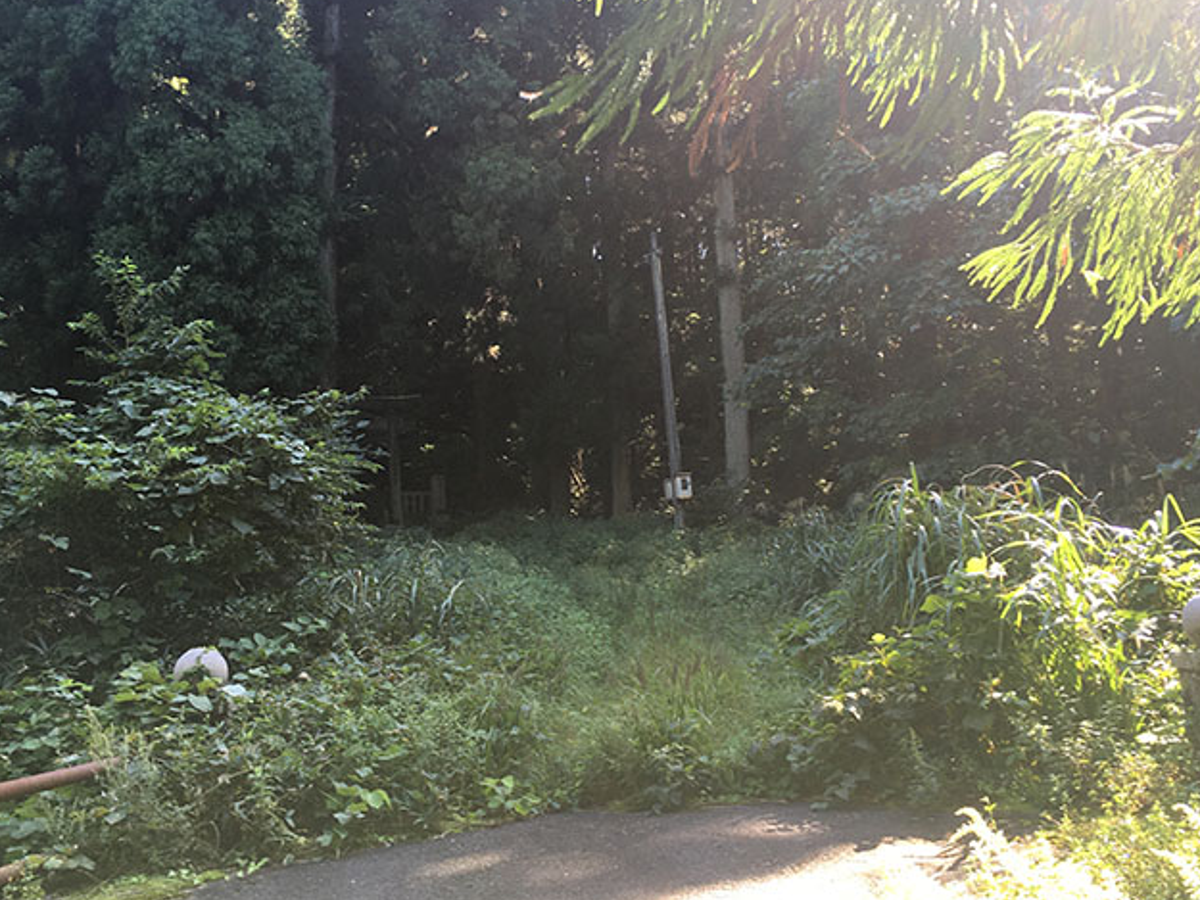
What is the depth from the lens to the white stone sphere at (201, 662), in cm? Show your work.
Edge pixels: (172, 668), (229, 671)
True span across the line of sight: about 24.5 cm
Span in pixels = sqrt((229 - 172)^2 + (671 - 668)^2) = 57 px
Focal length: about 1110 px
Depth = focal length * true span / span in pixels = 1110 * 24.5 / 57 = 477.1 cm
